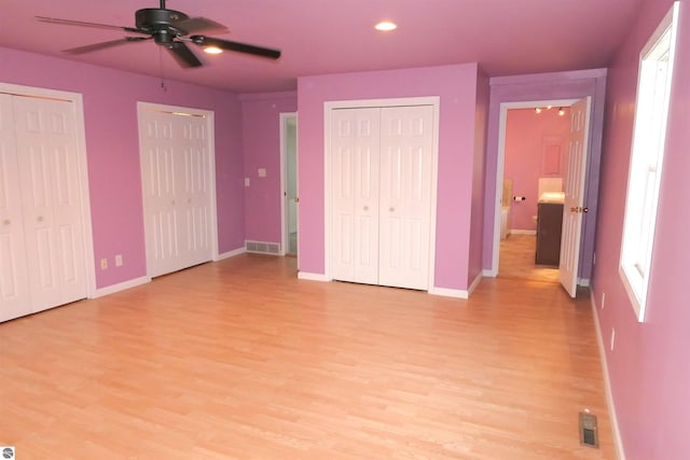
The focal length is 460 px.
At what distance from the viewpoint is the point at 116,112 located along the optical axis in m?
5.06

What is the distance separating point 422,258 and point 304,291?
1.38 metres

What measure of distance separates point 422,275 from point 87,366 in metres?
3.31

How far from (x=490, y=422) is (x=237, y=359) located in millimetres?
1841

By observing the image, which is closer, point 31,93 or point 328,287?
point 31,93

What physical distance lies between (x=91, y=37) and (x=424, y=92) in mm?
3082

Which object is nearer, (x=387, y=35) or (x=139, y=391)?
(x=139, y=391)

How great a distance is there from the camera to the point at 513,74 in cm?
531

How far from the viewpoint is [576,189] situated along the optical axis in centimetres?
493

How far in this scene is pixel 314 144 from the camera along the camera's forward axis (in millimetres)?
5465

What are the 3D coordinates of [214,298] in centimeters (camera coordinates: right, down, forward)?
(-141, 74, 496)

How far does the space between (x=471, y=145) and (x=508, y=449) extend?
3116mm

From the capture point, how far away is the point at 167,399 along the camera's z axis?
288cm

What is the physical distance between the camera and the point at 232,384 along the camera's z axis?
3082 millimetres

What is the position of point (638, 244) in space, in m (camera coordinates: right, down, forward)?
(1.69, 0.08, 2.66)

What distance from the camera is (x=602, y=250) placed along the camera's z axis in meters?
4.23

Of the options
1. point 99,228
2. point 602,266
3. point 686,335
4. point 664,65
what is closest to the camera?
point 686,335

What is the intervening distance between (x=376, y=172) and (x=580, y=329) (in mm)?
2562

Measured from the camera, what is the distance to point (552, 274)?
6020mm

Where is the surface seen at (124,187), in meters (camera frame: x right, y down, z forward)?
(-2.50, -0.48, 5.22)

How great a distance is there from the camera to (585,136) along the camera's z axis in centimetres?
468

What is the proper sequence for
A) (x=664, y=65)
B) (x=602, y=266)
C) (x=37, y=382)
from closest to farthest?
(x=664, y=65)
(x=37, y=382)
(x=602, y=266)

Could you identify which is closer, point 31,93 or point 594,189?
point 31,93
